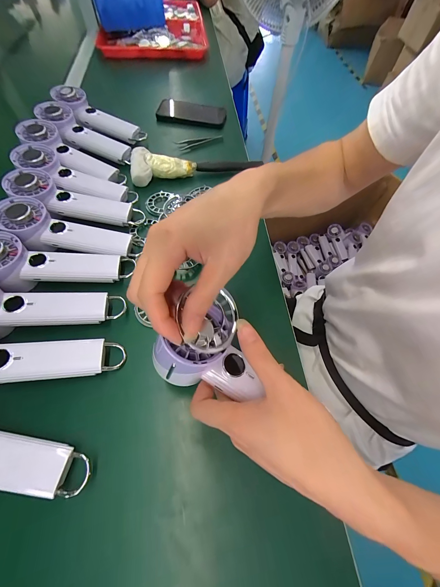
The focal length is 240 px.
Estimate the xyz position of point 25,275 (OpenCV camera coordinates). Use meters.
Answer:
(-0.250, -0.023, 0.315)

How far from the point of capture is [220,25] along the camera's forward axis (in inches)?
52.71

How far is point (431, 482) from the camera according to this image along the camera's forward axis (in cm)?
35.4

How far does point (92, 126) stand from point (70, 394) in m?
0.539

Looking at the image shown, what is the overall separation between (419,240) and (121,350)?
0.328m

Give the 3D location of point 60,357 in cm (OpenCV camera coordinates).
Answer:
(-17.7, 7.1, 27.1)

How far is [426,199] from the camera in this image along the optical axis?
21.0cm

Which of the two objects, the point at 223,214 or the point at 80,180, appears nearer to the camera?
the point at 223,214

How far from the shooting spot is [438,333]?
0.655 feet

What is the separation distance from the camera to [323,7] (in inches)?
27.91

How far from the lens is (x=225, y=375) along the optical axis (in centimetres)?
21.4

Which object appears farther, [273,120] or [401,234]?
[273,120]

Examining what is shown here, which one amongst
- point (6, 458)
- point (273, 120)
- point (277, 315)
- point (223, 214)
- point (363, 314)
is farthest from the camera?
point (273, 120)

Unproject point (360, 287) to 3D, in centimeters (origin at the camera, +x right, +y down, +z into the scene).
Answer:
(16.8, -0.7, 29.2)

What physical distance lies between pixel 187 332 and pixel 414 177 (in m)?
0.256

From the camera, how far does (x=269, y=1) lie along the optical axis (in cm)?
104.2

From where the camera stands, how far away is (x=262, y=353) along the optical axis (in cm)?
19.5

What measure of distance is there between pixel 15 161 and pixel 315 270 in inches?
44.58

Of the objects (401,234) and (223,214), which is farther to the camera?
(401,234)

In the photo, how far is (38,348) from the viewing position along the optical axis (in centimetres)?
27.0

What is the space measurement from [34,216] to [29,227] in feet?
0.076

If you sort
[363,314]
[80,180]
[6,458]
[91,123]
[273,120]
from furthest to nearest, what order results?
[273,120] → [91,123] → [80,180] → [363,314] → [6,458]

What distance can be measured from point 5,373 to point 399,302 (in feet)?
1.306
